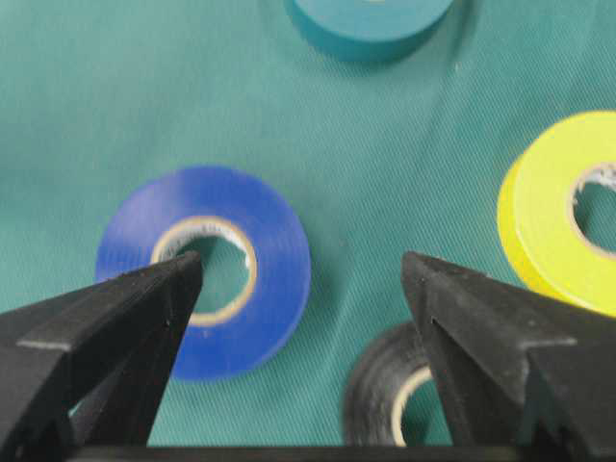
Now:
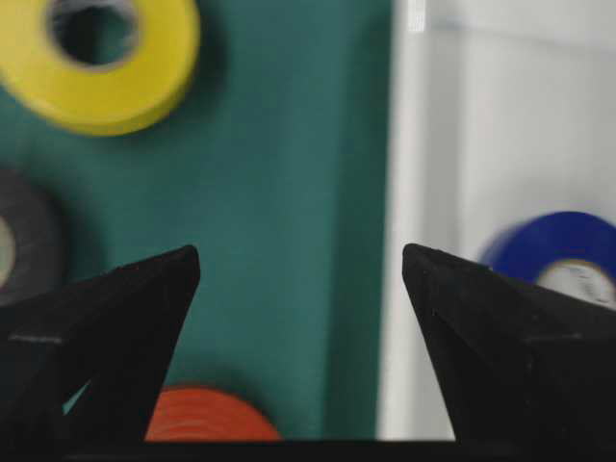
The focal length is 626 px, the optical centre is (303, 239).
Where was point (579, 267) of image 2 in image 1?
out of view
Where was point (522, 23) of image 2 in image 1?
out of view
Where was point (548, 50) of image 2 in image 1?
out of view
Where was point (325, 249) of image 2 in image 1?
out of view
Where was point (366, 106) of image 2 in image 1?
out of view
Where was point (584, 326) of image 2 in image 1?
on the gripper
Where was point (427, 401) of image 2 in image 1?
out of view
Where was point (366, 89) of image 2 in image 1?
out of view
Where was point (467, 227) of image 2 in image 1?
out of view
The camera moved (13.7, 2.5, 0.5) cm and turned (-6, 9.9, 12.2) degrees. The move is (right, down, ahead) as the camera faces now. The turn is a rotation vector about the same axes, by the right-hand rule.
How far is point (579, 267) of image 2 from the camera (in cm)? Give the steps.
Same point in image 1: out of view, so can't triangulate
Depth by eye ≈ 24.5 cm
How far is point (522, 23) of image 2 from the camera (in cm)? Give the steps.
Same point in image 1: out of view, so can't triangulate
Depth by eye ≈ 27.3 cm
